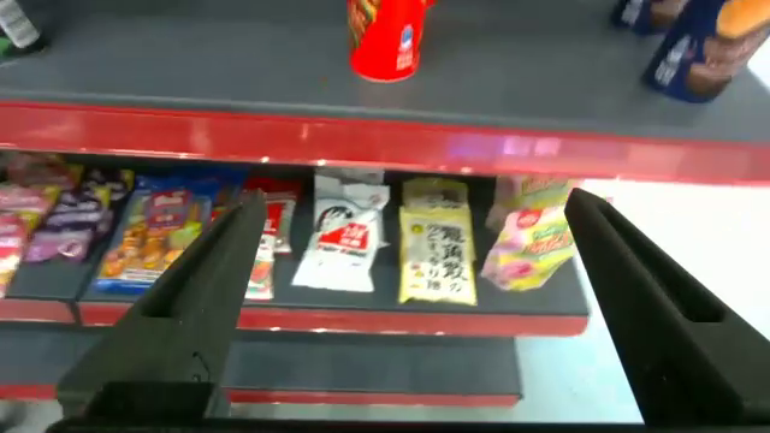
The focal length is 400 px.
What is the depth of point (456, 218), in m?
0.792
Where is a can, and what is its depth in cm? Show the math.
Location: (386, 22)
Edge pixels: (350, 40), (419, 40)
Apparent size = 419 − 350 = 69 px
True size ≈ 5.8 cm
Distance = focal length × true size ÷ apparent size = 400 × 5.8 ÷ 69 = 33.6 cm
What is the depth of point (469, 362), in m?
1.070
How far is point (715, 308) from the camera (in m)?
0.078
